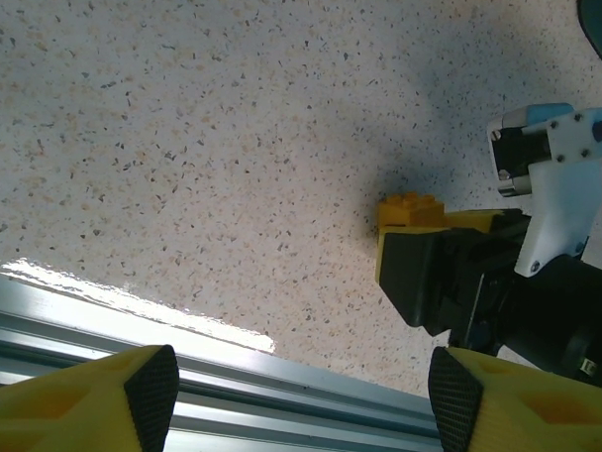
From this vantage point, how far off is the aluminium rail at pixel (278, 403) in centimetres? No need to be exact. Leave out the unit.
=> 28
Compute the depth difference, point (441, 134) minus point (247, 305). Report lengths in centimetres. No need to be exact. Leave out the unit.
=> 4
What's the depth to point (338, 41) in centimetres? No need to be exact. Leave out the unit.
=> 23
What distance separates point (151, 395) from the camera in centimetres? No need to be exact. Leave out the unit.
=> 8
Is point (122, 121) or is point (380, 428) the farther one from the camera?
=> point (380, 428)
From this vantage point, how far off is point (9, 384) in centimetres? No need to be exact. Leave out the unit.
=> 19
